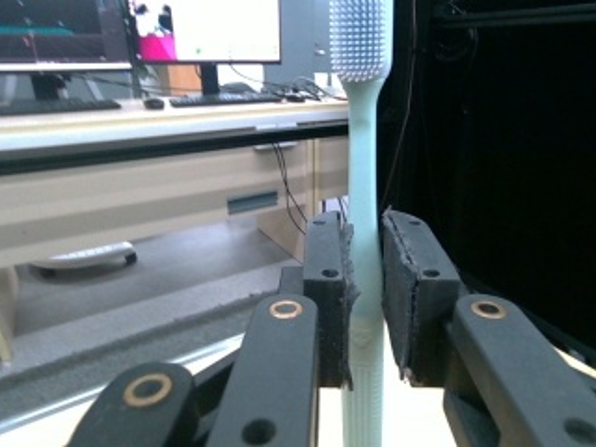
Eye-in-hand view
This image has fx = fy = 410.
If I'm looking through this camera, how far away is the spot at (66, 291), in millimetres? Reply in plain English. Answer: Along the camera's viewing axis, the spot at (66, 291) is 1792 millimetres out.
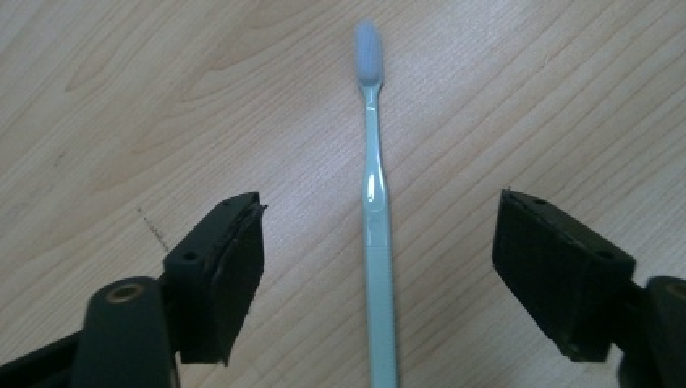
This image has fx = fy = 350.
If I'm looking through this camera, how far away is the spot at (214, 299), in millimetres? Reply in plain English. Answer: Along the camera's viewing axis, the spot at (214, 299) is 69 millimetres out.
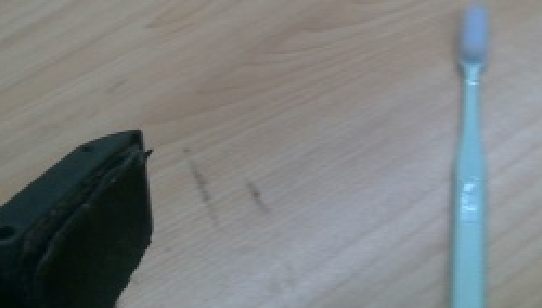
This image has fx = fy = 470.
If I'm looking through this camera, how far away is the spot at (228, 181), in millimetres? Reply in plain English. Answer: Along the camera's viewing axis, the spot at (228, 181) is 220 millimetres out.
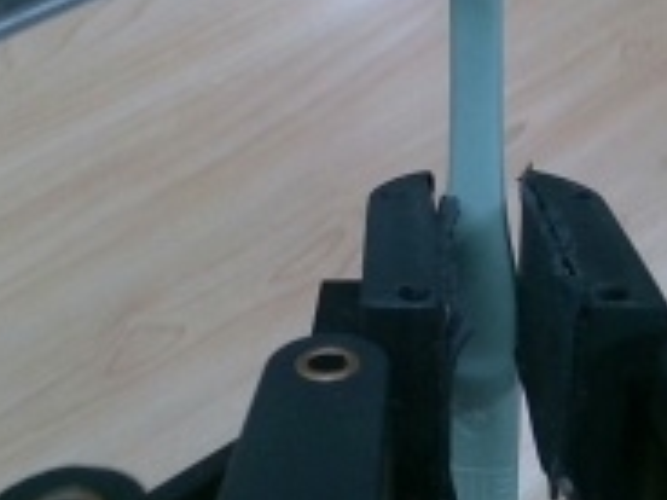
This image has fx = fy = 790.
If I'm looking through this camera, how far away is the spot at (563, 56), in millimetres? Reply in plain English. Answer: Along the camera's viewing axis, the spot at (563, 56) is 369 millimetres out.
